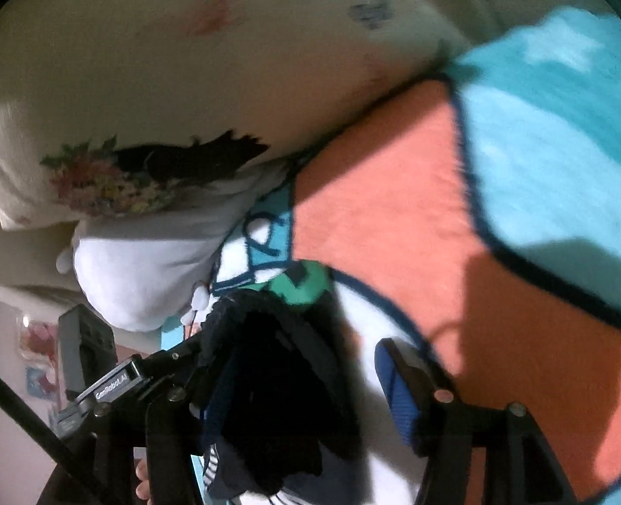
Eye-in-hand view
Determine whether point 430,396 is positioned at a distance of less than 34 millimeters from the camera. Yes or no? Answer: no
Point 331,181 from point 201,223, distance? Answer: 138 millimeters
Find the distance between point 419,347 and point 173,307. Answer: 298 millimeters
